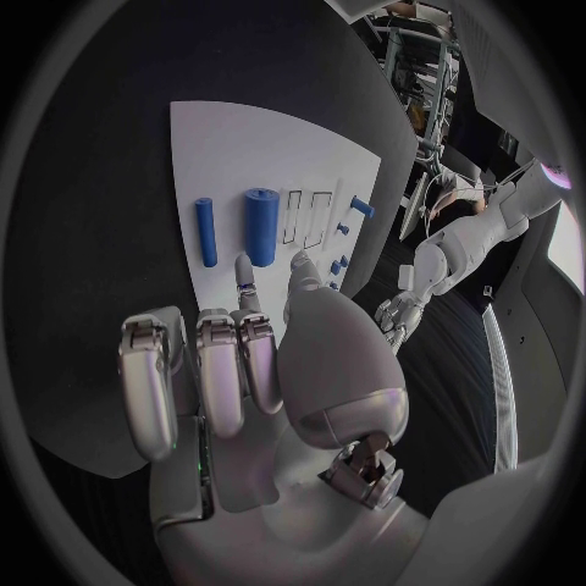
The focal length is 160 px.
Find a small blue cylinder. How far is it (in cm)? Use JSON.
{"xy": [204, 210], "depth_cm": 11.5}
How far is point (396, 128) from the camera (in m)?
0.282
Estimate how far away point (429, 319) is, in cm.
120.7
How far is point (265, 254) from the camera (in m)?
0.164
